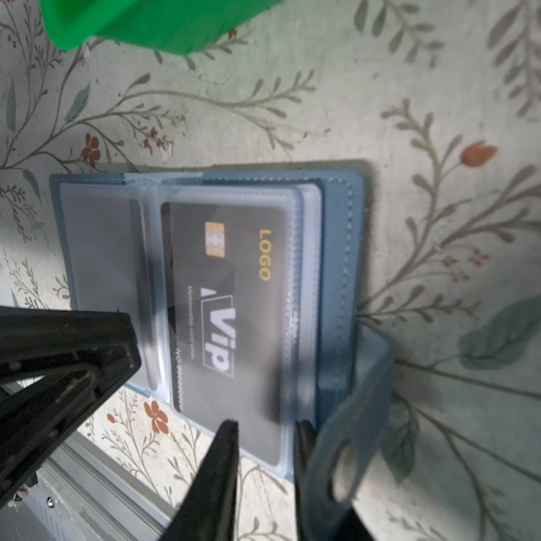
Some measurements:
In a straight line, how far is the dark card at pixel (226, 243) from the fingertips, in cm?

The dark card at pixel (226, 243) is 5.9 centimetres away.

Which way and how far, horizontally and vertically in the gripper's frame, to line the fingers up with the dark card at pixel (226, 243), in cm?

The in-plane displacement from the gripper axis to the dark card at pixel (226, 243) amounts to 1.2 centimetres left and 4.8 centimetres up.

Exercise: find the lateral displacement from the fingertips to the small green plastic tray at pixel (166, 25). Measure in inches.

1.0 inches left, roughly.

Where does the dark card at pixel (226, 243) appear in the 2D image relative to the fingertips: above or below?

In the 2D image, the dark card at pixel (226, 243) is above the fingertips.

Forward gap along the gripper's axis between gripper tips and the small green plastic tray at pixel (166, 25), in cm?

Roughly 4.1 centimetres ahead of the tips.

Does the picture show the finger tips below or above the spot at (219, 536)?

The finger tips appear above the spot at (219, 536) in the picture.

